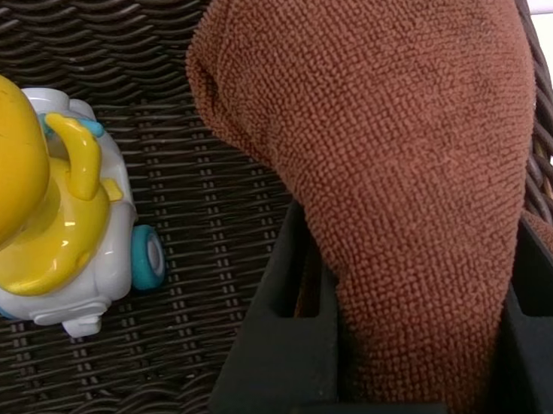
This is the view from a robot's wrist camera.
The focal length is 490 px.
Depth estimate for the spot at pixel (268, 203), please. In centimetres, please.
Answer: around 22.3 centimetres
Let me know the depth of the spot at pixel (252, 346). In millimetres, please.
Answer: around 74 millimetres
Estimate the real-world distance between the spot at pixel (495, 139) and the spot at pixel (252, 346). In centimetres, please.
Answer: around 5.0 centimetres
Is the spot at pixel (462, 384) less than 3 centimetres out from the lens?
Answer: nope
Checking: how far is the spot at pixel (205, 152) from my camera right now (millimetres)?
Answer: around 228 millimetres
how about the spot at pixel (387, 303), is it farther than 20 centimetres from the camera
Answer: nope
